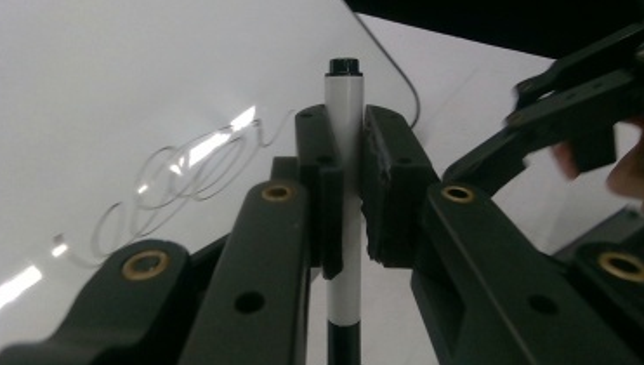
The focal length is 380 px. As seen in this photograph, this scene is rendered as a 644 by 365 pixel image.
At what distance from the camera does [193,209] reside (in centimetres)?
21.3

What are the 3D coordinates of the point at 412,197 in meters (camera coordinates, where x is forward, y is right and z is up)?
(0.085, 0.020, -0.003)

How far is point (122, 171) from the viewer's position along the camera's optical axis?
201 mm

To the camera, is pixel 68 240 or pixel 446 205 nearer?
pixel 446 205

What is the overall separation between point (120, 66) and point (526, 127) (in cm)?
21.7

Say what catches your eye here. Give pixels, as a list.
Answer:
- marker [344,139]

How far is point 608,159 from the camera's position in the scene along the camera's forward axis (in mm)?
190

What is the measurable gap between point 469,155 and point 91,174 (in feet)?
0.618

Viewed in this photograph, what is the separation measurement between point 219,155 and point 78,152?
7.3 centimetres

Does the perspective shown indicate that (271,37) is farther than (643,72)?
Yes

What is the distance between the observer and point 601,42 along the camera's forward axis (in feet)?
0.565

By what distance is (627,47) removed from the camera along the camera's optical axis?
0.545 feet

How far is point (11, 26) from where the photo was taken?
0.196m

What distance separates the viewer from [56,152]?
19.0 cm

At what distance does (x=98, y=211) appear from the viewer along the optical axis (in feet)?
0.627

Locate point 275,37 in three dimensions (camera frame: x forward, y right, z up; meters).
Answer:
(0.270, -0.034, 0.105)

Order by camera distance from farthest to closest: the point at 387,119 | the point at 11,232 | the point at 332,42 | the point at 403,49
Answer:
the point at 403,49, the point at 332,42, the point at 11,232, the point at 387,119

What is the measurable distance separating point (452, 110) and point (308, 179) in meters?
0.326
